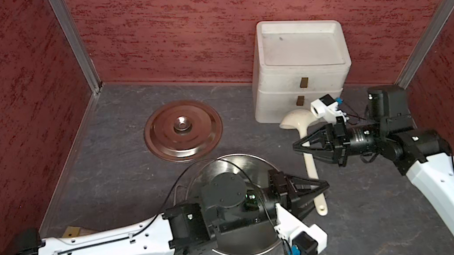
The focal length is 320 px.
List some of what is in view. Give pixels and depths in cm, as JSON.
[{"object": "steel pot lid", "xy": [179, 131], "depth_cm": 108.0}]
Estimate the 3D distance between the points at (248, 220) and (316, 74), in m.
0.55
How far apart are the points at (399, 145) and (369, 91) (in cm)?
11.8
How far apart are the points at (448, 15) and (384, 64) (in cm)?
25.3
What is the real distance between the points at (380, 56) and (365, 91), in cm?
14.0
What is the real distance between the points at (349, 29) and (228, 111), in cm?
50.0
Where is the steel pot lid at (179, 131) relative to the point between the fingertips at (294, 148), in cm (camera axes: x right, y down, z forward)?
-30.8, -1.2, 43.3
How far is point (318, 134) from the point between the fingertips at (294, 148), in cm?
5.6
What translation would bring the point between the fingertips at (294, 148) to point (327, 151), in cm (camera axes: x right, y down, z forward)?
5.6, 0.1, -4.1
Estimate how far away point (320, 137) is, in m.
0.66
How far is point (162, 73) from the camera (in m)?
1.23
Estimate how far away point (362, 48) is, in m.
1.15
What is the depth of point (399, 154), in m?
0.53
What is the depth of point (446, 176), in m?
0.48
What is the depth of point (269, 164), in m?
0.82
